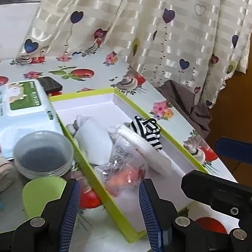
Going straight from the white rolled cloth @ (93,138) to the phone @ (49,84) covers 25.0 cm.
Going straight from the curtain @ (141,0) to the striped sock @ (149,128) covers 53.3 cm.
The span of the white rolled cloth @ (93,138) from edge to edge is 4.6 cm.
